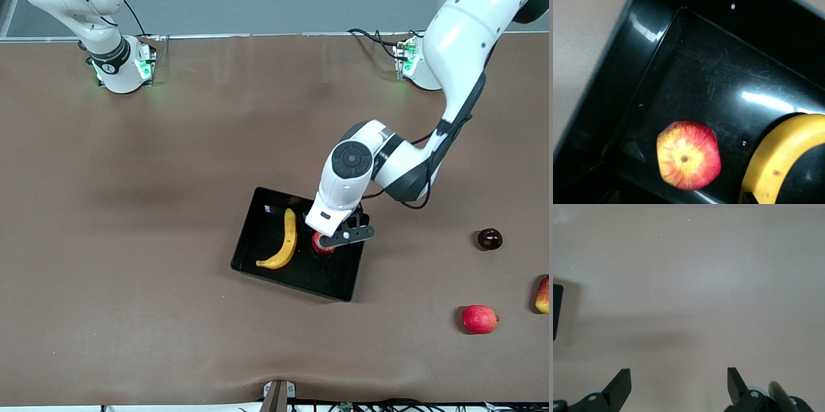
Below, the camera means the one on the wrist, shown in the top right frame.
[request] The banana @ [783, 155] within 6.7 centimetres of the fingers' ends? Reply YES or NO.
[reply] NO
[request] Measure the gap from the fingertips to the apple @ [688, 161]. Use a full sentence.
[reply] Distance from the claw tips to the apple @ [688, 161] is estimated at 44 millimetres.
